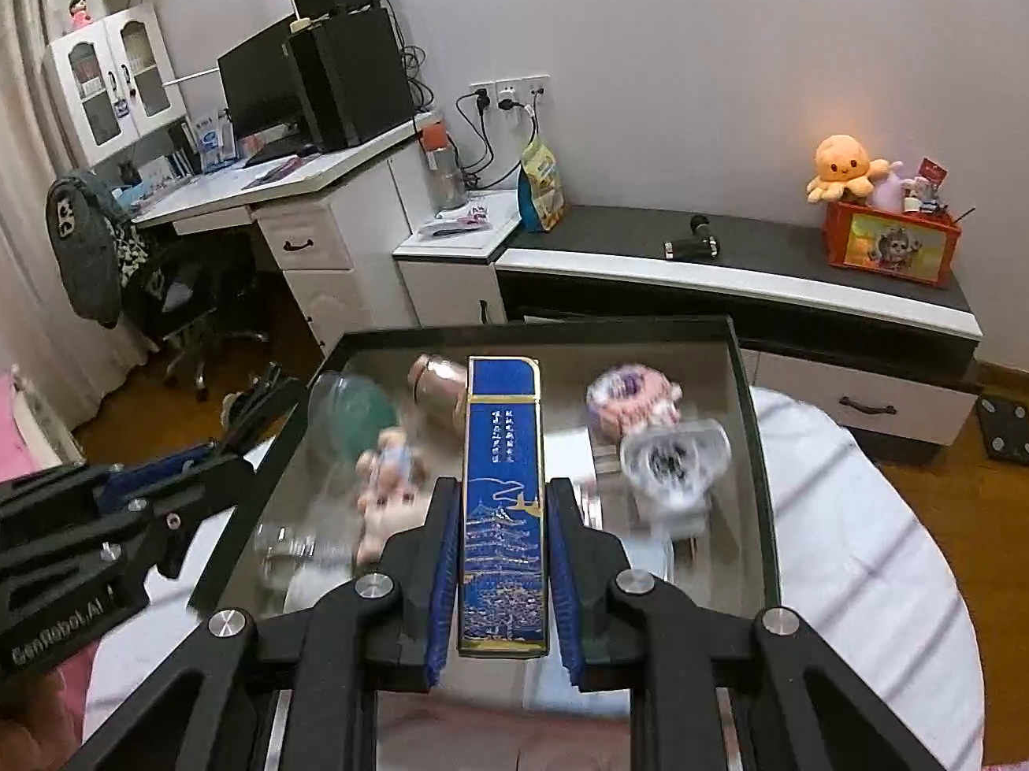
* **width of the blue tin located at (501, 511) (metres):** 0.018
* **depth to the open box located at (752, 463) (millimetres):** 215
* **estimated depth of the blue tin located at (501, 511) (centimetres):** 10.7
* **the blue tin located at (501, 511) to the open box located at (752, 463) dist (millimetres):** 166
